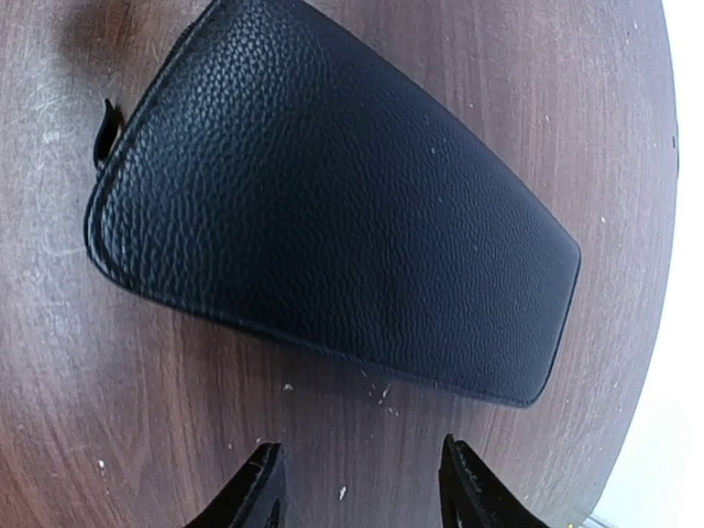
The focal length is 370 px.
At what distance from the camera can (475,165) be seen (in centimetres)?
13.5

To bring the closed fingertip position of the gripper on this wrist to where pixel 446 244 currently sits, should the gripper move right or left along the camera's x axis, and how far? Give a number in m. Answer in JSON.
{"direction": "right", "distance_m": 0.030}

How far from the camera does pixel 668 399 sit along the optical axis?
0.417 meters

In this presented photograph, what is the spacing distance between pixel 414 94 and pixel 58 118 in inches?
4.76

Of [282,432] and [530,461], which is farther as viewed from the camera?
[530,461]

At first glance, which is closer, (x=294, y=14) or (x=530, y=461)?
(x=294, y=14)

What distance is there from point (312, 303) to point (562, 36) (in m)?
0.252

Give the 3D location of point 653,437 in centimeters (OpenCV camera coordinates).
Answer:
(48.6, 28.7, 42.9)

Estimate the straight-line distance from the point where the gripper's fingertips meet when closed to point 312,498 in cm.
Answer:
9.8

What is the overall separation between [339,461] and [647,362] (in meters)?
0.507

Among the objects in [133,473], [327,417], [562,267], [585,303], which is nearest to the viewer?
[133,473]

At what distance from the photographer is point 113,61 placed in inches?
3.66

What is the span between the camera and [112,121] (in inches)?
3.85

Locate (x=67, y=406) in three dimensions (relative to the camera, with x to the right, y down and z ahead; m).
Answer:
(-0.107, 0.053, 0.101)

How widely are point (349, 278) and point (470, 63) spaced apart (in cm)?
13.2

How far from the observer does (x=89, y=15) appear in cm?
8.4

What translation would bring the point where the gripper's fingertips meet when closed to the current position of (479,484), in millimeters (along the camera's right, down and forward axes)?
(25, -6, -24)

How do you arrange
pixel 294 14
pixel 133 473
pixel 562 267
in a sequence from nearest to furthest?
1. pixel 294 14
2. pixel 133 473
3. pixel 562 267

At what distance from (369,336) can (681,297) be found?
562mm

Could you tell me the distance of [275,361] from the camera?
0.141 meters

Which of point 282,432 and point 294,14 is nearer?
point 294,14

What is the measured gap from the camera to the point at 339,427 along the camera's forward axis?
161 millimetres

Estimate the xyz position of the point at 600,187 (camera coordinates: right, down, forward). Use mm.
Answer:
(192, -59, 249)

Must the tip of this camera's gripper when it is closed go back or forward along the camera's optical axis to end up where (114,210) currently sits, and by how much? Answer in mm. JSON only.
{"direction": "back", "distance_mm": 18}

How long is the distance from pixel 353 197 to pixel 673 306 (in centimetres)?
57.7

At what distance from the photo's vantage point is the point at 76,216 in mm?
97

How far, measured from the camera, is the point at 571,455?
12.69 inches
